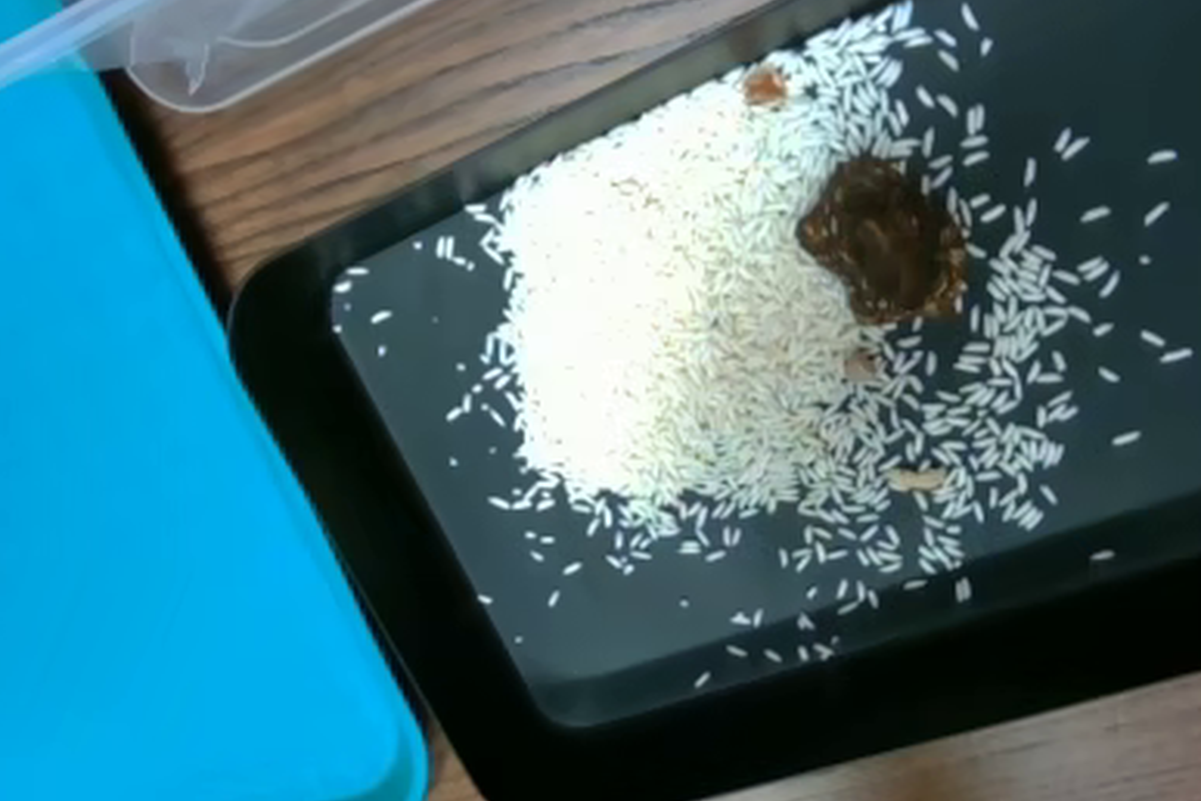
Can you estimate how long the brown scrap @ x=882, y=237 is? Tell me briefly. Around 4.5 centimetres long.
Verify: width of the brown scrap @ x=882, y=237 > 6.2 centimetres? (yes/no) No
